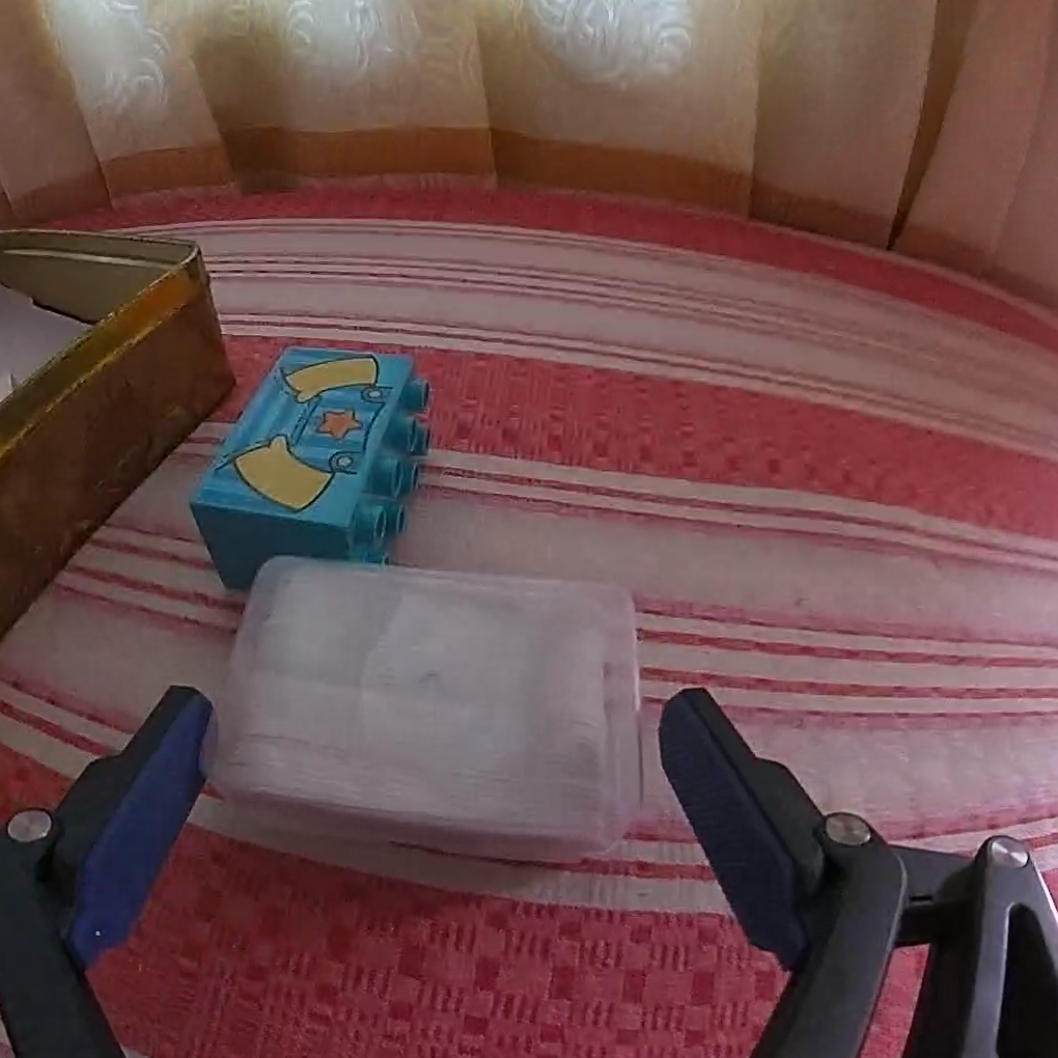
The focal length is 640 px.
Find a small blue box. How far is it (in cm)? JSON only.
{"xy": [314, 473], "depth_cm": 13.8}
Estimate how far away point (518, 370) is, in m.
0.214
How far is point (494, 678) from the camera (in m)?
0.107
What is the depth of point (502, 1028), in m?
0.089
